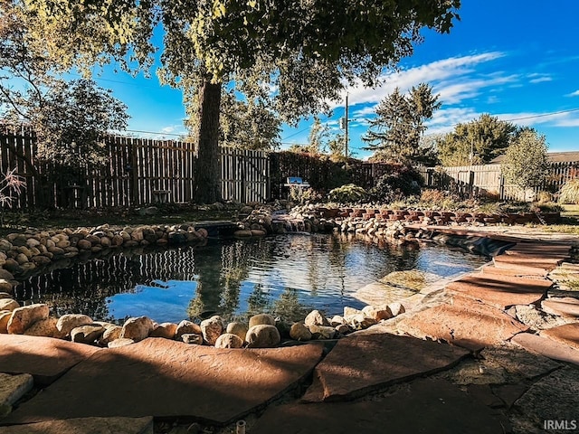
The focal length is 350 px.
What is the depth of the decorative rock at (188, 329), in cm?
179.3
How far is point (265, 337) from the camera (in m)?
1.64
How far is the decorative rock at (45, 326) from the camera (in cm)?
175.8
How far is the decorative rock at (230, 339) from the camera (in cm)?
159.4
